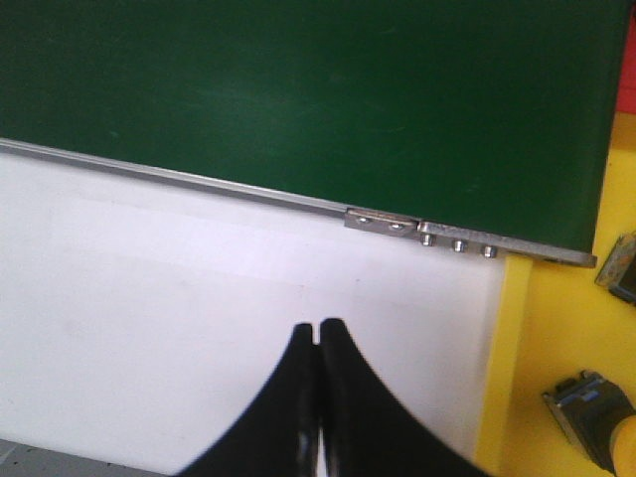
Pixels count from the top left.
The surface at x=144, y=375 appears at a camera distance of 29 cm.
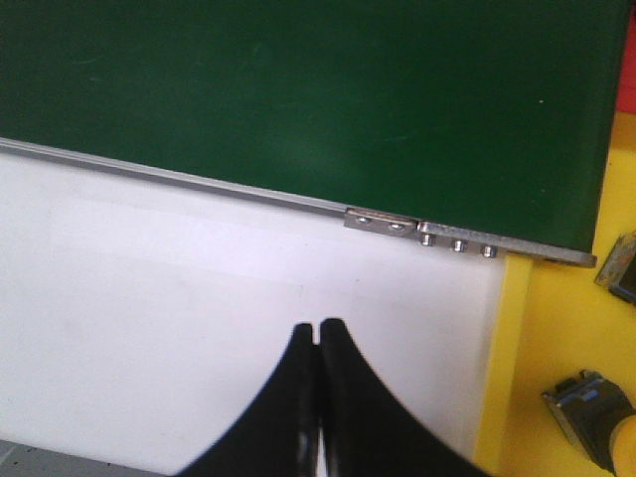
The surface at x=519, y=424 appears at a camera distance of 28 cm.
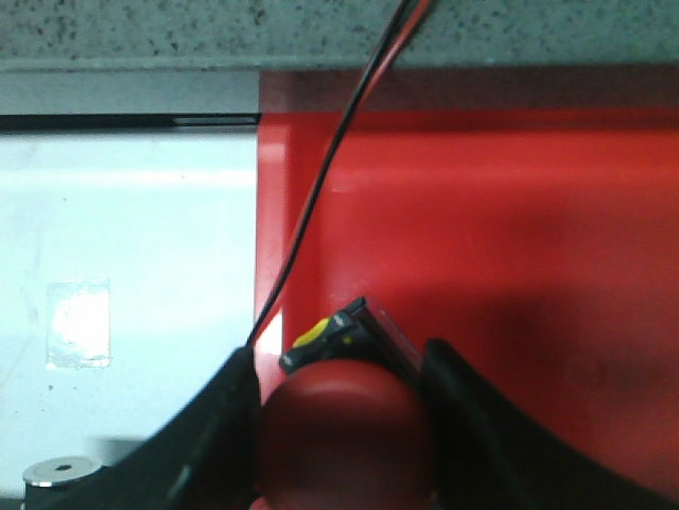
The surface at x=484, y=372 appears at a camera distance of 22 cm.
